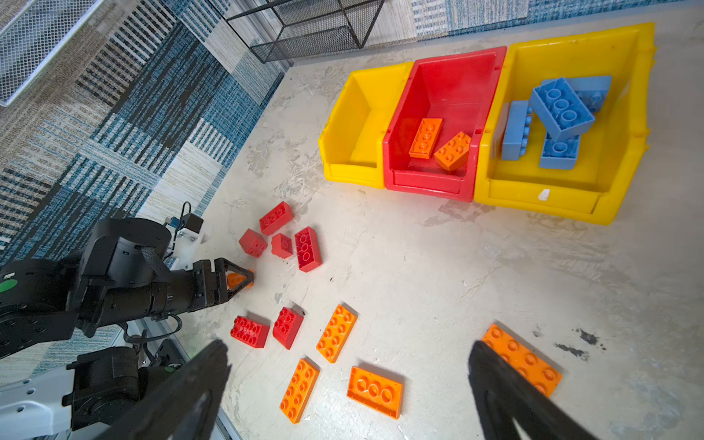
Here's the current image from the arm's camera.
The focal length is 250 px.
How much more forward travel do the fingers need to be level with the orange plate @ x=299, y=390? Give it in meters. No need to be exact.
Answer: 0.14 m
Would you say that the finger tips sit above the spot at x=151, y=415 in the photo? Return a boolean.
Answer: true
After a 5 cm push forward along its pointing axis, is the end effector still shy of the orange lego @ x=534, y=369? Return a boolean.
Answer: true
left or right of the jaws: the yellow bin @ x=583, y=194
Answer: right
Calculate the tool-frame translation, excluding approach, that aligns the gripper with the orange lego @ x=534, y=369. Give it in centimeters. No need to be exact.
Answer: right: 18 cm; down: 14 cm
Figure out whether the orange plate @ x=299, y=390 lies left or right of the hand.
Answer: left
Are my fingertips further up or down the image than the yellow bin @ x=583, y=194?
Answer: down
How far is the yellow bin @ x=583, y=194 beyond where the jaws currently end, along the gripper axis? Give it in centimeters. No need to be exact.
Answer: 16 cm
